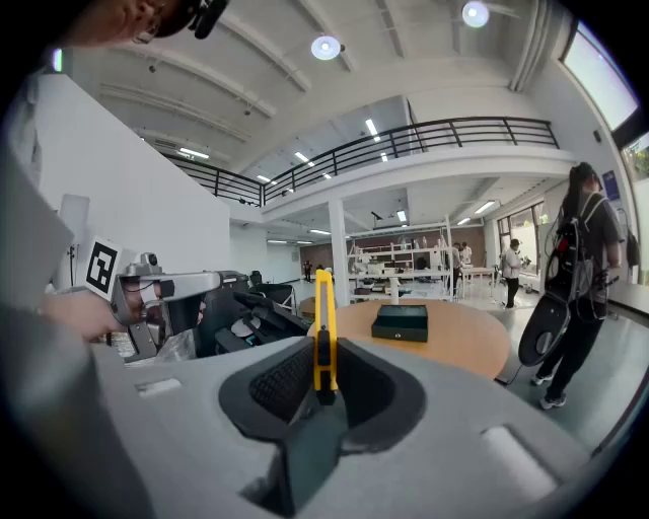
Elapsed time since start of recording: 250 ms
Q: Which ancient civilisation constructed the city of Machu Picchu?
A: The Inca civilisation
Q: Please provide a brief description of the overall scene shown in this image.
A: The image is a wide-angle view of a bright, high-ceilinged indoor workspace with white walls and an upper level bordered by a dark railing. A gripper is in the foreground, with a round-ended wooden table beyond it. Several people are standing in the room, and shelving is visible in the background.
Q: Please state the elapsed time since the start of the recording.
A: 250 ms
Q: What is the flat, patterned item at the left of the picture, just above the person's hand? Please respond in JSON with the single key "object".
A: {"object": "square black-and-white fiducial marker"}
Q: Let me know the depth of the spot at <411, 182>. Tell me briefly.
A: Looks like 2.29 meters.
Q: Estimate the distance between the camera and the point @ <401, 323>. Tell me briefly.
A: About 0.66 meters from the camera.
